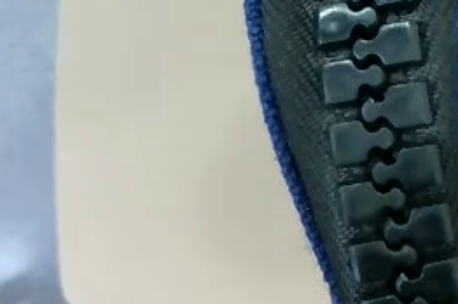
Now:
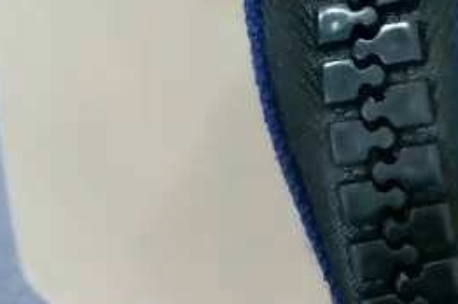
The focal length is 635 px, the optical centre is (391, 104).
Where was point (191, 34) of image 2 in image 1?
[254, 105]
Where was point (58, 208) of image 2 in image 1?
[109, 240]
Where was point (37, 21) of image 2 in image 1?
[106, 70]
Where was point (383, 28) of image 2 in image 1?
moved
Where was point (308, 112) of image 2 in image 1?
on the gripper
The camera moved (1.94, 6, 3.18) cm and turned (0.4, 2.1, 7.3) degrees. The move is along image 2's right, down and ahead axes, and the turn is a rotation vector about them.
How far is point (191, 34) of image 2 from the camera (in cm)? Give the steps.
Match in image 1: (254, 105)
Lens distortion: too large to triangulate
Estimated depth ≈ 38.2 cm
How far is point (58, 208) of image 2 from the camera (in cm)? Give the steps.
Match in image 1: (109, 240)
Lens distortion: too large to triangulate
Estimated depth ≈ 40.1 cm
